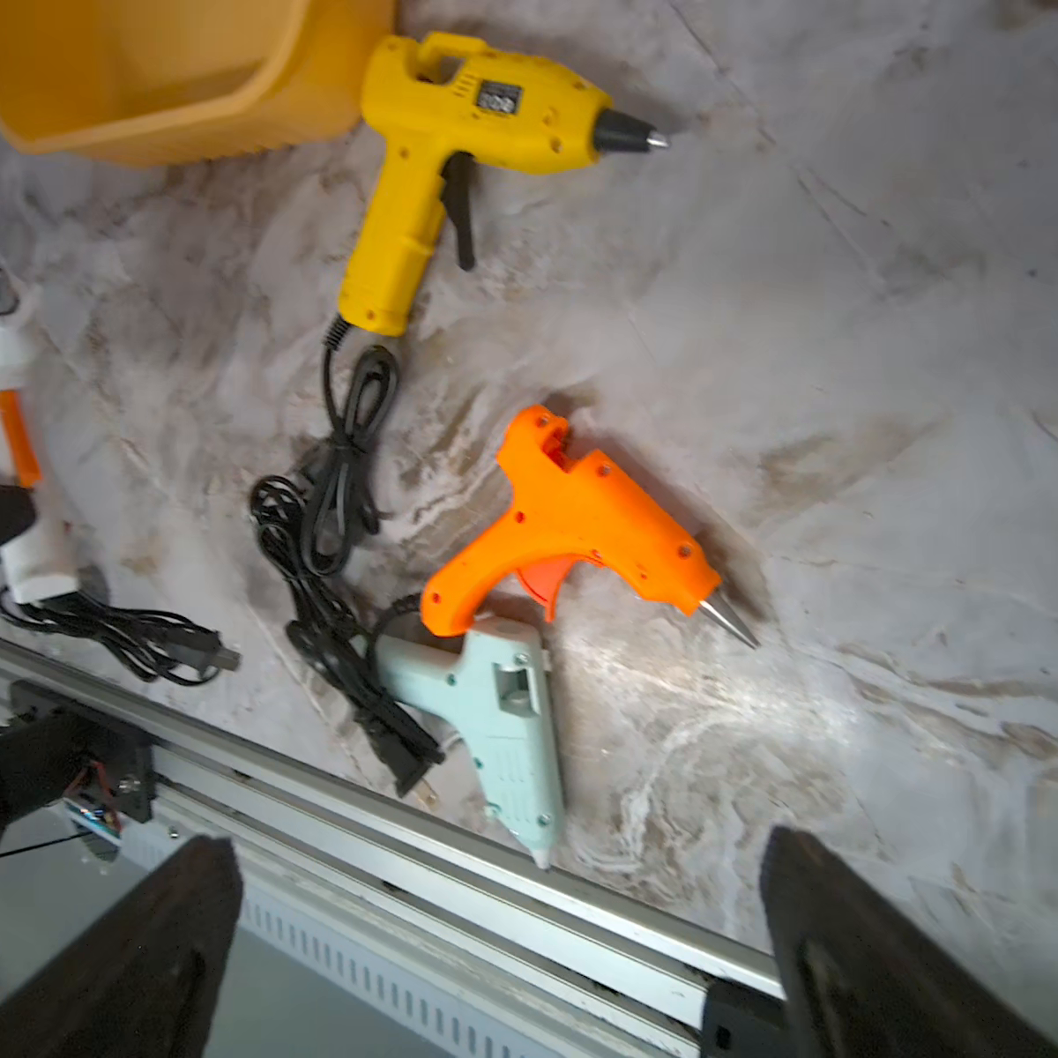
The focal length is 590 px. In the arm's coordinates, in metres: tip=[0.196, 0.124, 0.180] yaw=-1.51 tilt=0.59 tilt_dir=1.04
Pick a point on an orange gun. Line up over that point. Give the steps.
Orange gun: at (582, 516)
Where the gripper would land: (698, 615)
Gap right in the picture ≈ -0.045 m
Gap up in the picture ≈ 0.033 m
Picture right, in the arm's axes = (cos(yaw), sin(yaw)) = (cos(-1.51), sin(-1.51)) = (0.061, -0.998)
Picture up, in the arm's axes = (-sin(yaw), cos(yaw)) = (0.998, 0.061)
Move = gap right * picture right + gap up * picture up = -0.045 * (0.061, -0.998) + 0.033 * (0.998, 0.061) = (0.030, 0.047) m
Goal = tip + move = (0.196, 0.124) + (0.030, 0.047) = (0.226, 0.171) m
Distance to move = sqrt(0.030^2 + 0.047^2) = 0.056 m
Already lined up (within 0.02 m)? 0.056 >= 0.02, so no
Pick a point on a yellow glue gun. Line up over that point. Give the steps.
Yellow glue gun: at (517, 115)
Where the gripper would land: (698, 615)
Gap right in the picture ≈ -0.071 m
Gap up in the picture ≈ 0.173 m
Picture right, in the arm's axes = (cos(yaw), sin(yaw)) = (cos(-1.51), sin(-1.51)) = (0.061, -0.998)
Picture up, in the arm's axes = (-sin(yaw), cos(yaw)) = (0.998, 0.061)
Move = gap right * picture right + gap up * picture up = -0.071 * (0.061, -0.998) + 0.173 * (0.998, 0.061) = (0.168, 0.081) m
Goal = tip + move = (0.196, 0.124) + (0.168, 0.081) = (0.364, 0.205) m
Distance to move = sqrt(0.168^2 + 0.081^2) = 0.187 m
Already lined up (within 0.02 m)? 0.187 >= 0.02, so no
